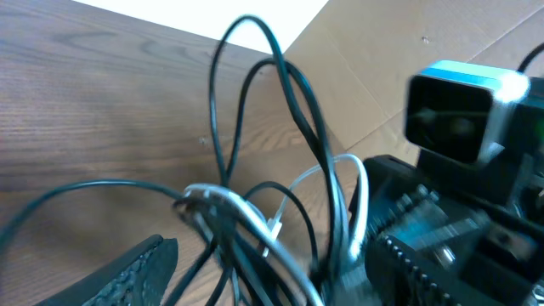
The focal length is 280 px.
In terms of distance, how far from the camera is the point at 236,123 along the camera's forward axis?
578mm

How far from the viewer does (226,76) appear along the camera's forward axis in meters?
0.663

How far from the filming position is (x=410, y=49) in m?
0.757

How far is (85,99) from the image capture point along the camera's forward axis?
374 millimetres

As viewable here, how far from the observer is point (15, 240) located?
0.248 m

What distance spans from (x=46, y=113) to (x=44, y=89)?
3.8 centimetres

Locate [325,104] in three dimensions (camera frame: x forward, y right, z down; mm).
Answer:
(929, 172, -166)

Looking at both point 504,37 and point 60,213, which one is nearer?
point 60,213

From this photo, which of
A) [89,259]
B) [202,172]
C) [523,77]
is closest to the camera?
[523,77]

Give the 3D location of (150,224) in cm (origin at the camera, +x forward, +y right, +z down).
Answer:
(33.9, -15.2, 8.8)

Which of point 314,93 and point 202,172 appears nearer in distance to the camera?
point 202,172

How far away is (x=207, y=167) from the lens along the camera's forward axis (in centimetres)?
45.8

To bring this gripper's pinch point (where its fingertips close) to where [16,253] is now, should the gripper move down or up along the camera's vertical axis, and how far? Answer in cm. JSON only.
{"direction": "down", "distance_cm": 5.6}

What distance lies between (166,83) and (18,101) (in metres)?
0.222

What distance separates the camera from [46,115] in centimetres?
32.8

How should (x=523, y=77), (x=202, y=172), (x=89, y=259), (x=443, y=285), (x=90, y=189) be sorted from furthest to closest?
1. (x=202, y=172)
2. (x=90, y=189)
3. (x=89, y=259)
4. (x=523, y=77)
5. (x=443, y=285)

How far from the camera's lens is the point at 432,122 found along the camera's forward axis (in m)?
0.141

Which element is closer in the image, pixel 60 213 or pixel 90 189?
pixel 60 213

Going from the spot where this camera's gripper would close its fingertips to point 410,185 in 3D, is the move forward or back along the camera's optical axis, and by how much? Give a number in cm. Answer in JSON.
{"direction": "forward", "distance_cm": 6.0}

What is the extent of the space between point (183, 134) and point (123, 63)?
0.517 ft

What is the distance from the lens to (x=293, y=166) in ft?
2.102

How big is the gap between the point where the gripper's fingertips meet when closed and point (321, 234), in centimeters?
49.8

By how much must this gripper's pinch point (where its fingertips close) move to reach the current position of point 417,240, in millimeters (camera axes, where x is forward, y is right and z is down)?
(29, 66, 6)

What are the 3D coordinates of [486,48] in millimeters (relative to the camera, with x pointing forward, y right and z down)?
(664, 517, -254)

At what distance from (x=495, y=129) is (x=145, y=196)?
0.359m

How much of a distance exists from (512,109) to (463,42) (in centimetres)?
72.9

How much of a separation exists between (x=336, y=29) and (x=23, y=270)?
89.8 cm
